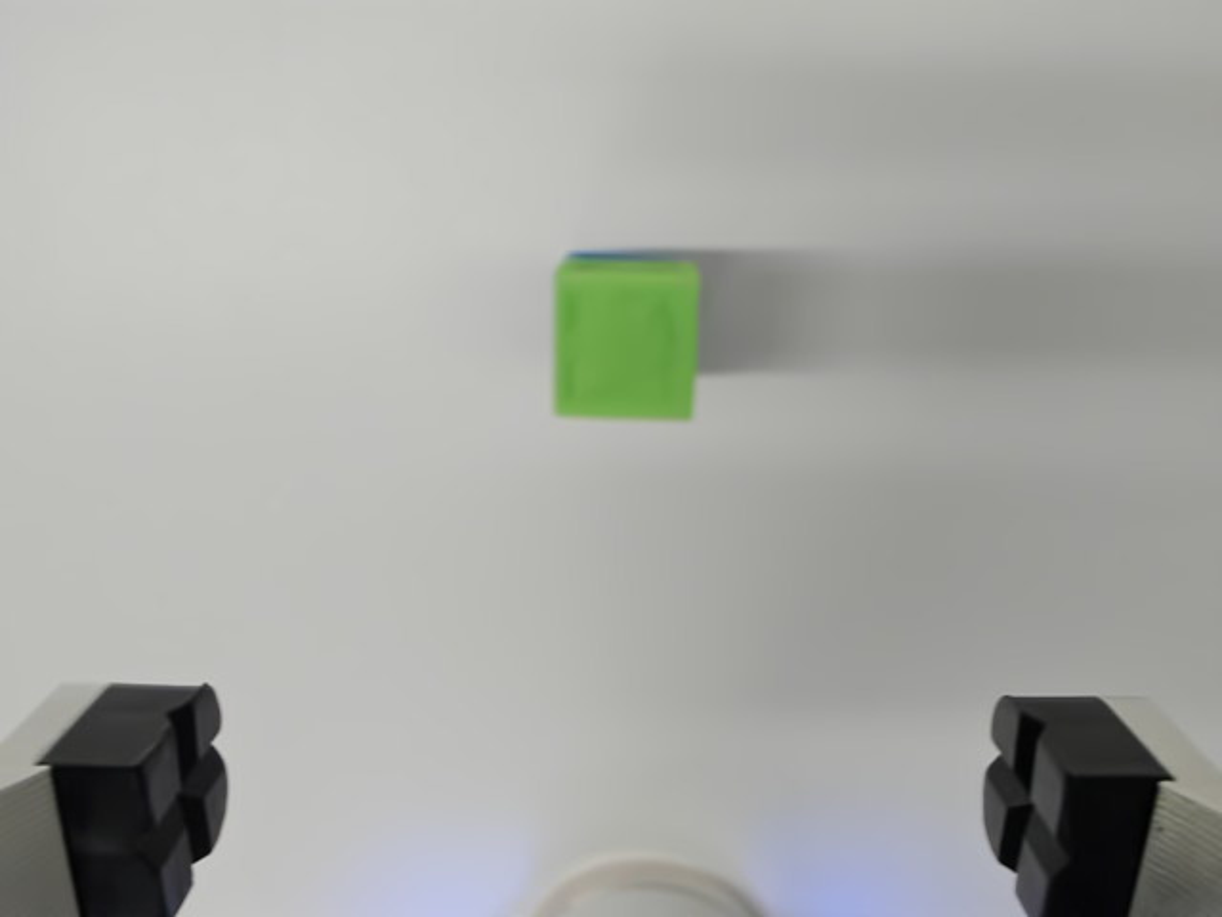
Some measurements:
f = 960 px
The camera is 46 cm above the table.
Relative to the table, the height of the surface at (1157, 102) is 0 cm.
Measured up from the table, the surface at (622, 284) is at 10 cm.
